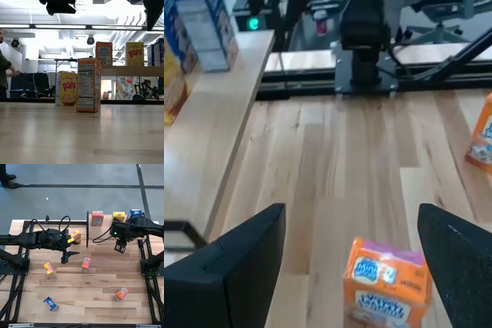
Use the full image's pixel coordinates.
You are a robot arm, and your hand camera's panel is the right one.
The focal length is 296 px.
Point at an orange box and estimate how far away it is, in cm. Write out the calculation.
Position in the image: (386, 283)
Edges: (344, 278), (430, 298)
Size in the image = sqrt((430 - 344)^2 + (298 - 278)^2) = 88 px
True size ≈ 7.1 cm
Distance = focal length * true size / size in the image = 296 * 7.1 / 88 = 23.9 cm
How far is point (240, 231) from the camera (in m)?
0.081
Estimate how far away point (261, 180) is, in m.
0.486
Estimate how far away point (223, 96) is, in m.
0.393
